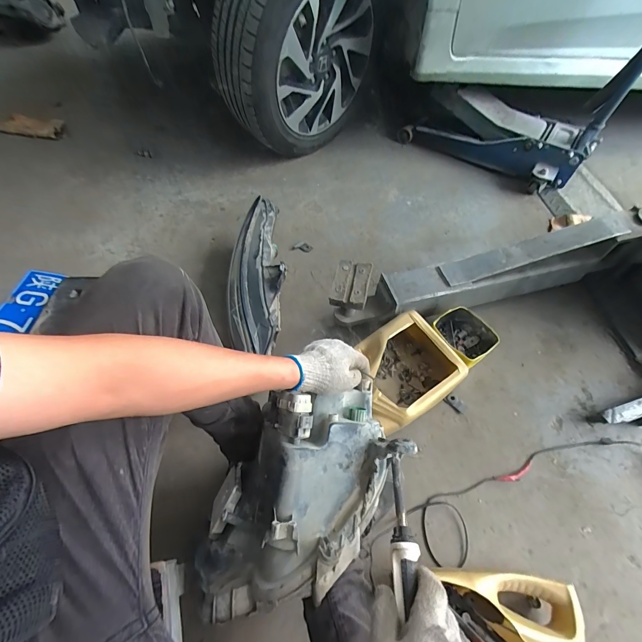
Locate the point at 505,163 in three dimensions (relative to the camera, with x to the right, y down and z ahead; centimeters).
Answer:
(70.5, -60.1, 123.0)

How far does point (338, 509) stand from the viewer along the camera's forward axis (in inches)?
17.39

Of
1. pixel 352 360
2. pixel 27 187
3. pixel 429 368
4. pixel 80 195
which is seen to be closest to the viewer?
pixel 352 360

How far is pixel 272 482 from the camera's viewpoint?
1.519 feet

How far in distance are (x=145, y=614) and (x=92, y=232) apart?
1.135m

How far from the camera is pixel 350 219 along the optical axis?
1.082 metres

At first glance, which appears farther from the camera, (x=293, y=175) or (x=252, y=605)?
(x=293, y=175)

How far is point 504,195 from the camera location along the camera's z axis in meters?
1.223

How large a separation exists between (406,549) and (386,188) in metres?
1.111

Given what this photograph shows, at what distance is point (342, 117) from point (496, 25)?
53.8 centimetres

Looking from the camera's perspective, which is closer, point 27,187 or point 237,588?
point 237,588

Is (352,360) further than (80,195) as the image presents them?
No

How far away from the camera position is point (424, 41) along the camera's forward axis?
981 mm

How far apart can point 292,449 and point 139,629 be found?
21.8 cm

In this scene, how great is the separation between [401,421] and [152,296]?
526mm

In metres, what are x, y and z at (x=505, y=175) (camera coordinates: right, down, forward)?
(0.723, -0.570, 1.263)

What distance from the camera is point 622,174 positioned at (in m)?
1.334

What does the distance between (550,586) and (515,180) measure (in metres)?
1.271

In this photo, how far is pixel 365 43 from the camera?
1.101 metres

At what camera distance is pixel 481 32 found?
101.0 cm

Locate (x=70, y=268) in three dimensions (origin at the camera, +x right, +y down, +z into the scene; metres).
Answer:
(-0.774, -0.163, 0.996)

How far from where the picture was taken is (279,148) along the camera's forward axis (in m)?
1.183

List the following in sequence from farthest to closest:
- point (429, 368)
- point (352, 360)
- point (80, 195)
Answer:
point (80, 195) → point (429, 368) → point (352, 360)
